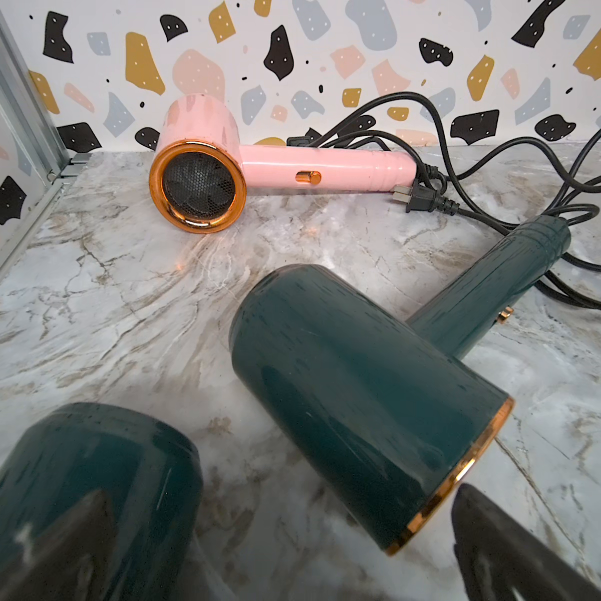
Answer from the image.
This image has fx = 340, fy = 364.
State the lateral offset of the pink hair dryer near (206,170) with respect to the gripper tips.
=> I'd say 2.4 inches left.
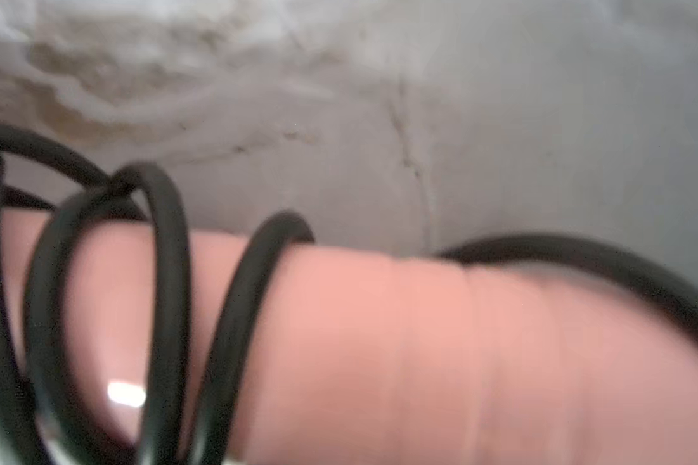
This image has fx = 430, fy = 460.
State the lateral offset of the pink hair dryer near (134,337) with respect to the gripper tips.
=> I'd say 1.1 inches left.
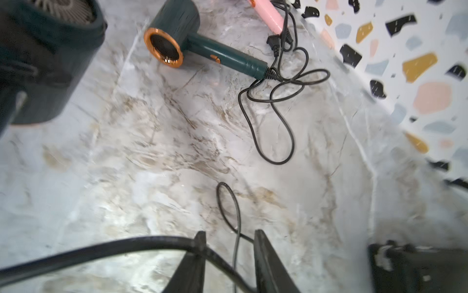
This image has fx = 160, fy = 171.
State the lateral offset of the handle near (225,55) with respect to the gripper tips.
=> I'd say 0.5 inches left.
